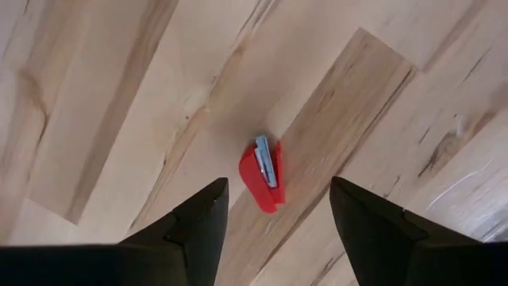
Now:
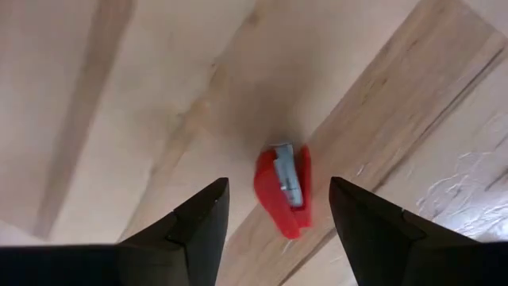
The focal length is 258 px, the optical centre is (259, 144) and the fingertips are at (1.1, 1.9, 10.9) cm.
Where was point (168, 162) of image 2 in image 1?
[176, 155]
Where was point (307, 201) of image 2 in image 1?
[280, 182]
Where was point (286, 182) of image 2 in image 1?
[263, 166]
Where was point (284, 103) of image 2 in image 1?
[263, 108]
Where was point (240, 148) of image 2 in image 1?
[231, 142]
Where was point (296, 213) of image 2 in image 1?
[272, 191]
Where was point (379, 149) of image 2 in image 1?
[335, 144]
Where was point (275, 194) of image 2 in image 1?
[256, 176]
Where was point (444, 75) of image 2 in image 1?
[374, 88]
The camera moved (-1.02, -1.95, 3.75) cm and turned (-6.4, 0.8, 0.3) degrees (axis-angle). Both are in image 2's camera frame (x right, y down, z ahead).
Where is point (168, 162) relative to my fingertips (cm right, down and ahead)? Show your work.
Match in image 1: (176, 155)
Lens distortion: small
Corrected for the turn = (176, 155) rotated by (6.4, -0.8, -0.3) degrees = (172, 127)
Disparity in y = 127 - 162 = -35 px
Pixels from centre = 127 - 144 = -17 px
Depth = (focal length * move down - pixels from centre * move ahead) / disparity = (258 * (-1.95) - (-17) * 3.75) / (-35) = (-503.1 - (-63.75)) / (-35) = -439.35 / (-35) = 12.6 cm
Right of the camera = (x - centre x) * depth / focal length = (168 - 259) * 12.6 / 258 = -4.4 cm
Down from the camera = (y - centre y) * depth / focal length = (162 - 144) * 12.6 / 258 = 0.9 cm
From the fingertips = (right, down, depth) - fingertips = (-4.4, 0.9, 12.6) - (1.1, 1.9, 10.9) = (-5.5, -1.0, 1.7) cm
Between the fingers? no
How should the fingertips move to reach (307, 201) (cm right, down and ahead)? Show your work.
Match in image 1: (280, 182)
Lens distortion: small
Corrected for the turn = (280, 182) rotated by (6.4, -0.8, -0.3) degrees = (276, 153)
Disparity in y = 153 - 201 = -48 px
Pixels from centre = 153 - 144 = 9 px
Depth = (focal length * move down - pixels from centre * move ahead) / disparity = (258 * (-1.95) - 9 * 3.75) / (-48) = (-503.1 - 33.75) / (-48) = -536.85 / (-48) = 11.2 cm
Right of the camera = (x - centre x) * depth / focal length = (307 - 259) * 11.2 / 258 = 2.1 cm
Down from the camera = (y - centre y) * depth / focal length = (201 - 144) * 11.2 / 258 = 2.5 cm
From the fingertips = (right, down, depth) - fingertips = (2.1, 2.5, 11.2) - (1.1, 1.9, 10.9) = (1.0, 0.6, 0.3) cm
Between the fingers? yes
